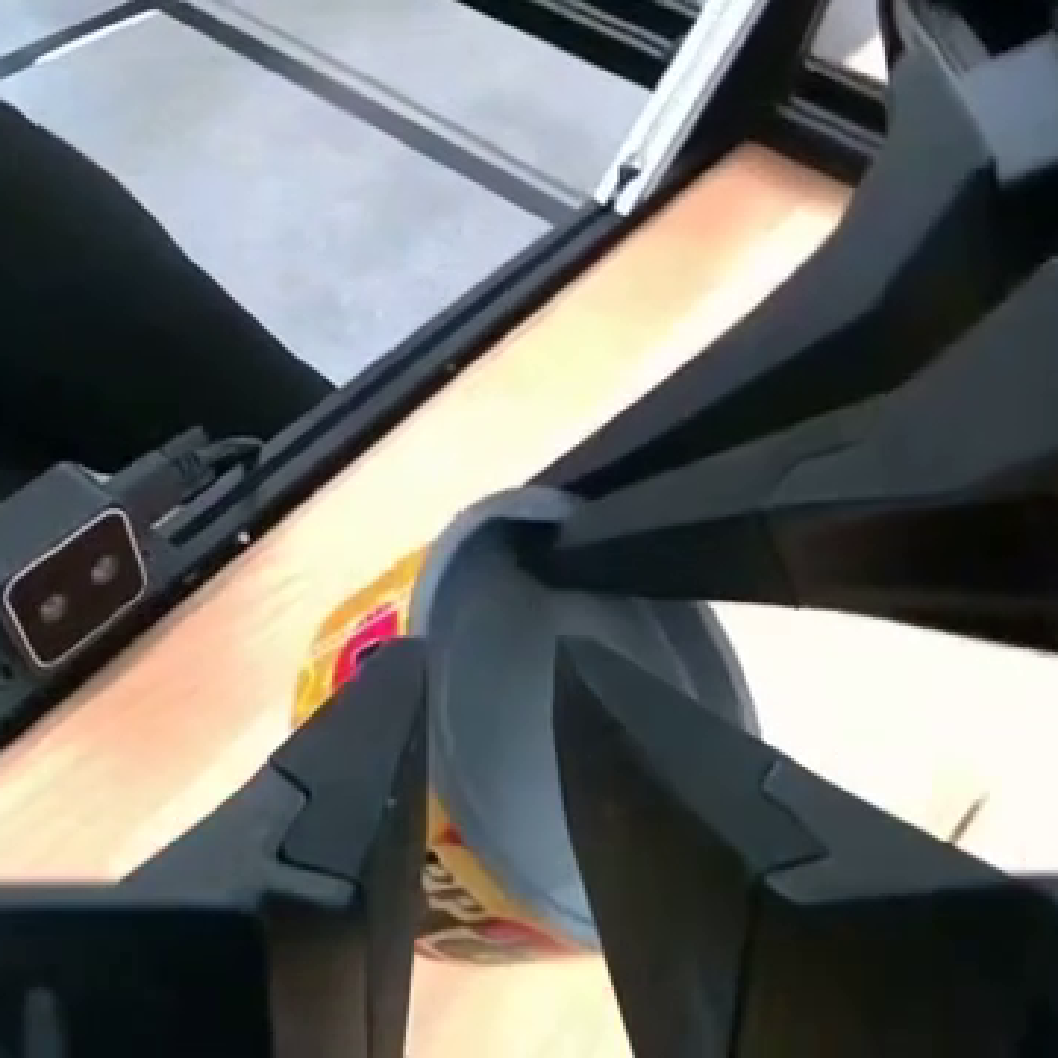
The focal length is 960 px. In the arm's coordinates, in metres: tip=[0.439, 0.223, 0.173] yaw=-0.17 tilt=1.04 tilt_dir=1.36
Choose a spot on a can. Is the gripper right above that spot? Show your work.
Can: at (456, 598)
Where the gripper would land: (483, 762)
Gap right in the picture ≈ -0.003 m
Gap up in the picture ≈ 0.020 m
Picture right, in the arm's axes = (cos(yaw), sin(yaw)) = (cos(-0.17), sin(-0.17)) = (0.986, -0.169)
Picture up, in the arm's axes = (-sin(yaw), cos(yaw)) = (0.169, 0.986)
Move = gap right × picture right + gap up × picture up = -0.003 × (0.986, -0.169) + 0.020 × (0.169, 0.986) = (0.000, 0.020) m
New position = tip + move = (0.439, 0.223) + (0.000, 0.020) = (0.439, 0.243) m
Length of the move = √(0.000² + 0.020²) = 0.02000 m
Lined up (within 0.02 m)? 0.02000 ≥ 0.02, so no
